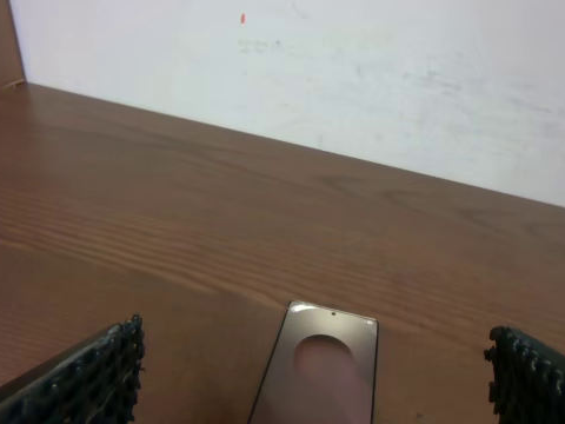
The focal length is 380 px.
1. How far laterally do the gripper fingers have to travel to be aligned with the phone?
left by 6 millimeters
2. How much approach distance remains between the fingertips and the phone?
about 113 millimeters
